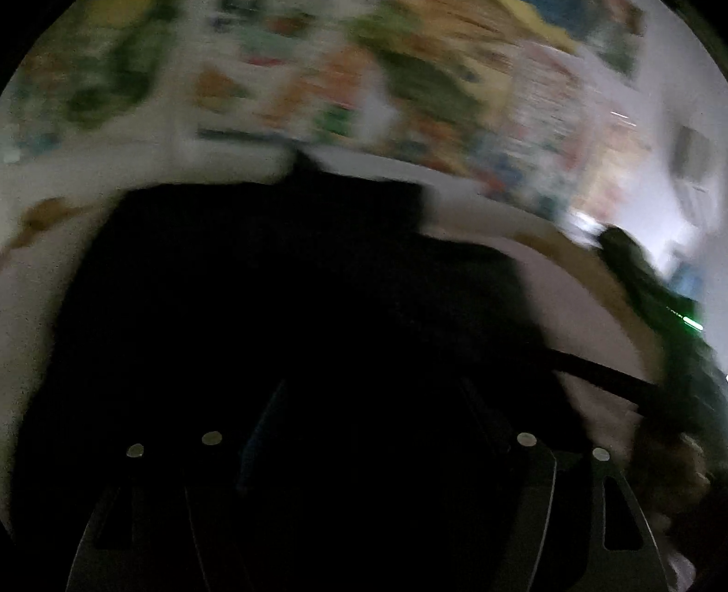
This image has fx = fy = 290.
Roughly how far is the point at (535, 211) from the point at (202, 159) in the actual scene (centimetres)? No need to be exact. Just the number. 69
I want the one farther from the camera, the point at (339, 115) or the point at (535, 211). point at (535, 211)
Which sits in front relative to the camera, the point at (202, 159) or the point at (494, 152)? point at (202, 159)
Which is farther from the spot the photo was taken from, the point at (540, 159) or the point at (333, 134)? point at (540, 159)
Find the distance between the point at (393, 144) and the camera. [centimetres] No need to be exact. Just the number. 42
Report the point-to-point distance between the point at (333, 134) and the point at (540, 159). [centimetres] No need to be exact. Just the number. 43
